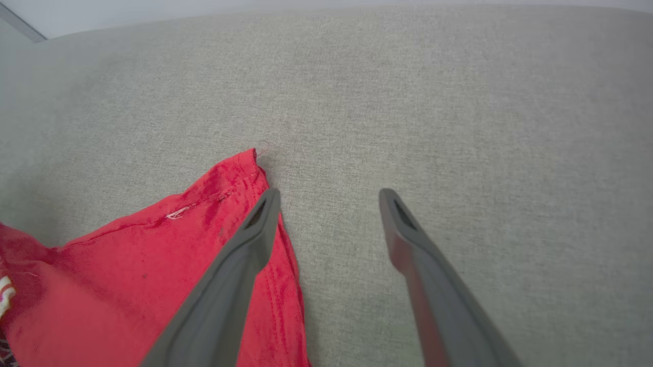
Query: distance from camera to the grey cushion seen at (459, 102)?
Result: 202 millimeters.
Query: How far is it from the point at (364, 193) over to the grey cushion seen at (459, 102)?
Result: That's roughly 112 millimeters.
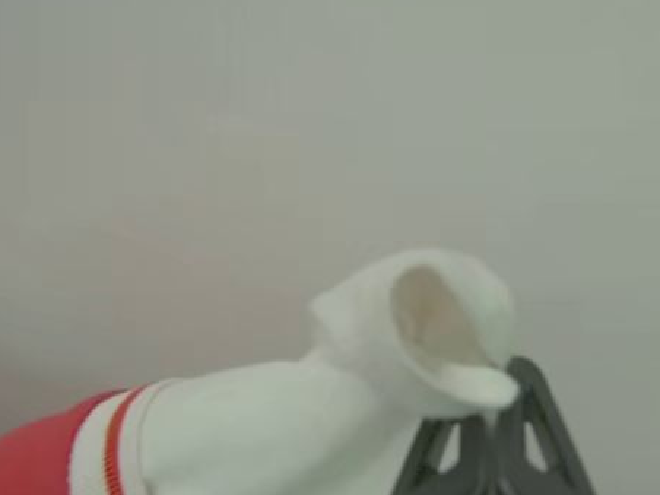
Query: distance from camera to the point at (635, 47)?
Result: 224 millimeters.
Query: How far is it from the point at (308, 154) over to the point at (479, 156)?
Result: That's roughly 63 millimeters.
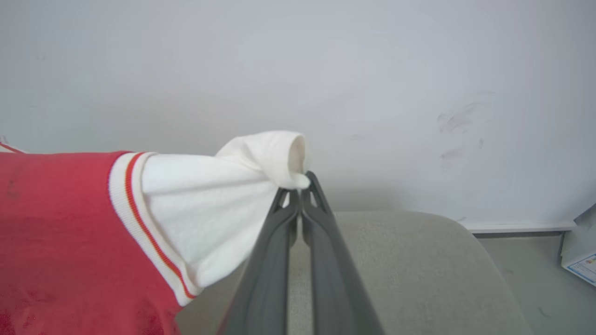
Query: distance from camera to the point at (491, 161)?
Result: 496 millimeters.
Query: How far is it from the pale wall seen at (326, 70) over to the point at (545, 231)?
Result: That's roughly 809 millimeters.
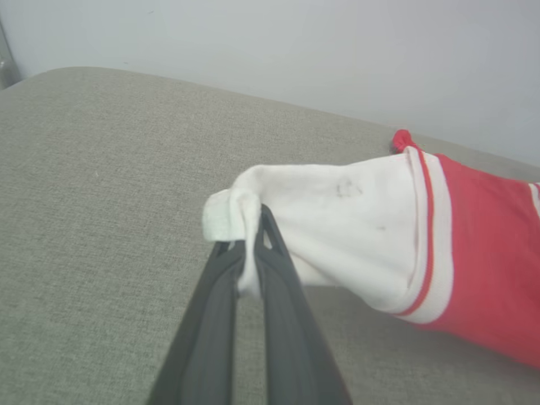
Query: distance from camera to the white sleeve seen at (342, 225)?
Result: 118 millimeters.
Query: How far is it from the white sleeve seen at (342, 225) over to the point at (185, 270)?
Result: That's roughly 115 millimeters.
